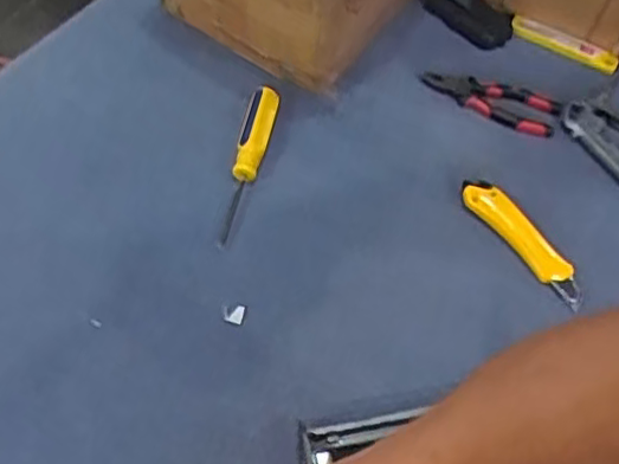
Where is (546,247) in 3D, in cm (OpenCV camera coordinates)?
(23.1, 1.6, 71.8)

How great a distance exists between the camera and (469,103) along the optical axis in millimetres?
818

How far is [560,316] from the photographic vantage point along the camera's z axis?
0.701 metres

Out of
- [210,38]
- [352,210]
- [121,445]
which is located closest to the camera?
[121,445]

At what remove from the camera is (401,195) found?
0.756m

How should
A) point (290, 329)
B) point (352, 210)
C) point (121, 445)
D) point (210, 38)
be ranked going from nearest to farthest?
point (121, 445), point (290, 329), point (352, 210), point (210, 38)

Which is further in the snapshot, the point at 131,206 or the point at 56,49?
the point at 56,49

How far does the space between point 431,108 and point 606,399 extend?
1.785ft

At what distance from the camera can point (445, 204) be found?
748mm

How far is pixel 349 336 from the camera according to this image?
66.9 centimetres

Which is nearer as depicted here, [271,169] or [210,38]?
[271,169]

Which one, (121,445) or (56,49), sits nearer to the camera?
(121,445)

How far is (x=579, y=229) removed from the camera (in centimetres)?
74.1

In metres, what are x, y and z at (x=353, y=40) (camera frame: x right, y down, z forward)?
(0.048, -0.209, 0.804)

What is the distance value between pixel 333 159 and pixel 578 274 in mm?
277

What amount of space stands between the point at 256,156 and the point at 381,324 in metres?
0.220

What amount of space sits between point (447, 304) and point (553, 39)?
0.352 m

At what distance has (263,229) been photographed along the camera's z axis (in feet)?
2.402

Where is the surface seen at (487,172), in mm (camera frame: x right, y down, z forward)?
(182, -61, 755)

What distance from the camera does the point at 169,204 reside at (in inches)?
29.08

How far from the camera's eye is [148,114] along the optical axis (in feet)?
2.582

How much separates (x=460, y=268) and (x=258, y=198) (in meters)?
0.215

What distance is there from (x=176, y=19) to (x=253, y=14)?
166 millimetres
